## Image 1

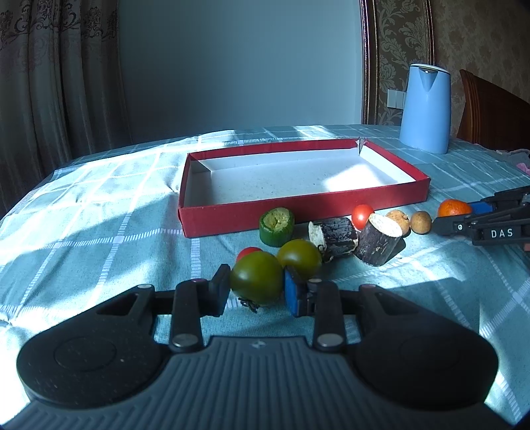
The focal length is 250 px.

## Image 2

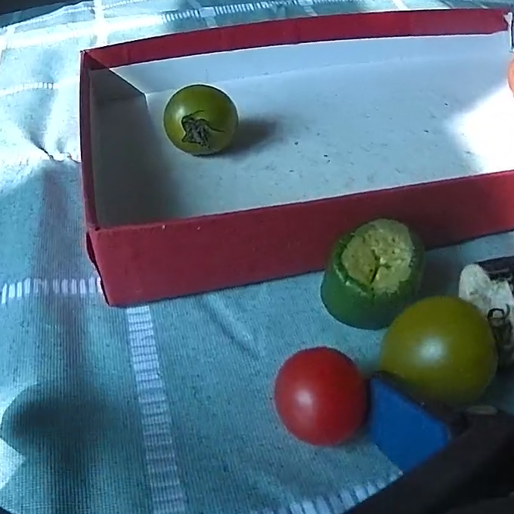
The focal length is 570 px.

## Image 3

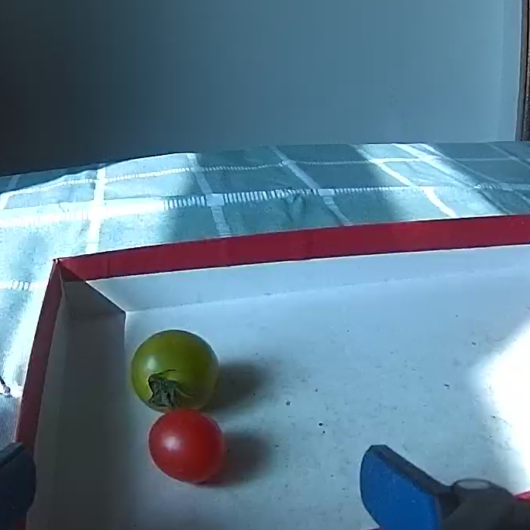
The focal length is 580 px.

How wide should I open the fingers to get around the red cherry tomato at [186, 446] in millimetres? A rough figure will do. 27 millimeters
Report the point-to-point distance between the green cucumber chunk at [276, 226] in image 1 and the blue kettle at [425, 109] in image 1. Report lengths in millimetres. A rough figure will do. 554 millimeters
